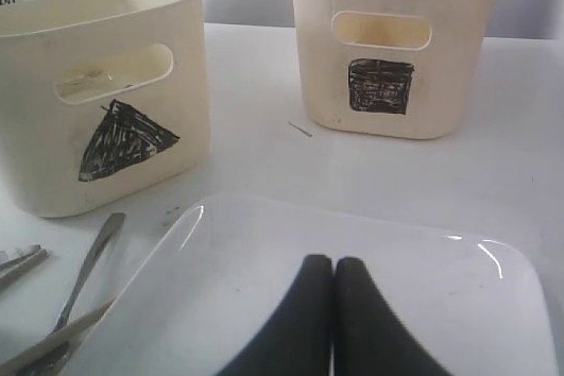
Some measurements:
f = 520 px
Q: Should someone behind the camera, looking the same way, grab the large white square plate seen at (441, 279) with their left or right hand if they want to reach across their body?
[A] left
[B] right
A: A
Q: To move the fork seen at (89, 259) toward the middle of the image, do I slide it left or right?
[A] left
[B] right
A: B
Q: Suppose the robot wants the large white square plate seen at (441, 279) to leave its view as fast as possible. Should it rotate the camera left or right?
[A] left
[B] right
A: A
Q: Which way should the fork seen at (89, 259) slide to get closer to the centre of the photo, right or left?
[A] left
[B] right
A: B
